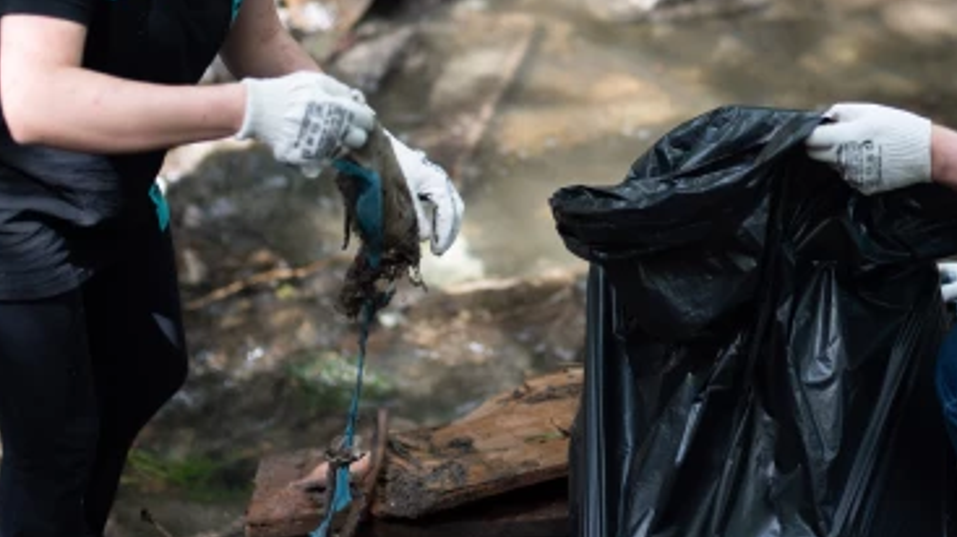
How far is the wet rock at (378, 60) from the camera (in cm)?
517.2
